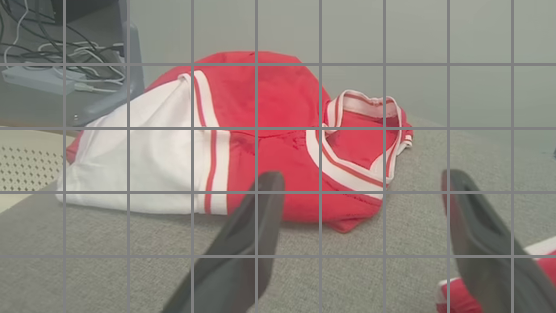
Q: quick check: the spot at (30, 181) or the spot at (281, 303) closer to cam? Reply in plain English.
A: The spot at (281, 303), it seems.
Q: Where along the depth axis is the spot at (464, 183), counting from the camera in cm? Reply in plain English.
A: Maybe 8.7 centimetres.
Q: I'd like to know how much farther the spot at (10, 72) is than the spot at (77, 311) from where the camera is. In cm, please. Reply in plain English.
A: Close to 100.0 centimetres.
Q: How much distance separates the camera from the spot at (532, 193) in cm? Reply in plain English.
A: 30.3 centimetres or so.
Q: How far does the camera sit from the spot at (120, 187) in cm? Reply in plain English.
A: 27.9 centimetres.
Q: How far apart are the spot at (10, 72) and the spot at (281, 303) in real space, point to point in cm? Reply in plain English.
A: roughly 127.0 centimetres
